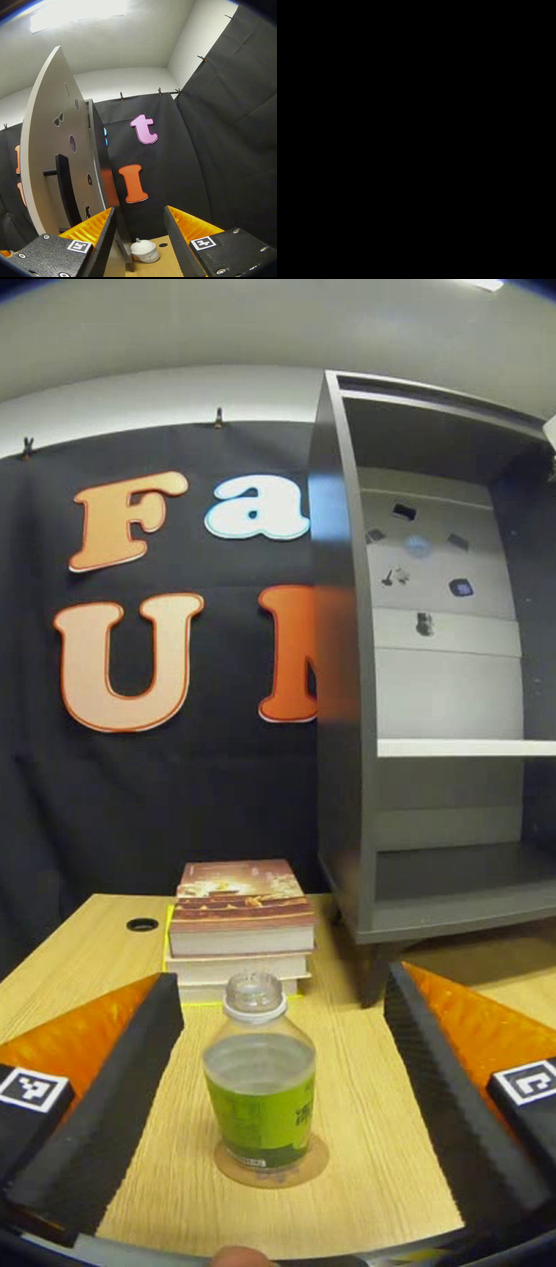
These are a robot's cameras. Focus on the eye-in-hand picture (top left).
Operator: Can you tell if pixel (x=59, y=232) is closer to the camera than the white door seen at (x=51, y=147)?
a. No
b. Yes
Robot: b.
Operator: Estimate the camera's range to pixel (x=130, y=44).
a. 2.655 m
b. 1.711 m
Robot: b.
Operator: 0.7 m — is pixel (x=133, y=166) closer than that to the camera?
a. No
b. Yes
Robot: a.
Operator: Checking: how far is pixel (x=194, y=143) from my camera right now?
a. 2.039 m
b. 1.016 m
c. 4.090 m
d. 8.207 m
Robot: b.
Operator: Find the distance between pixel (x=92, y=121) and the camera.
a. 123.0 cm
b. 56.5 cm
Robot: b.
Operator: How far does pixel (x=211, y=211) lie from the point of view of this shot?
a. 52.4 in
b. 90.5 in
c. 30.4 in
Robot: c.
